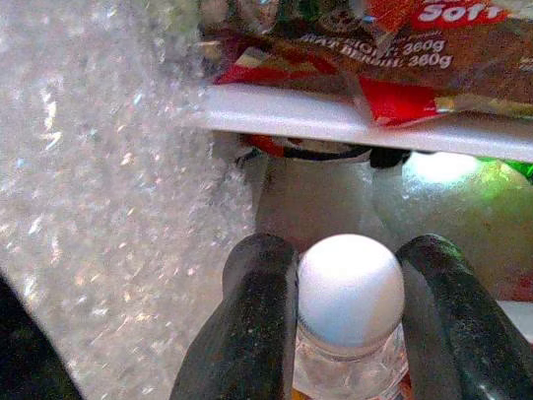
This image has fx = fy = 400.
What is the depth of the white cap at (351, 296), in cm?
9.0
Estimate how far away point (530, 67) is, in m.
0.18
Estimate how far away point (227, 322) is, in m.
0.07
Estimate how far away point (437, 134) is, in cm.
17.9
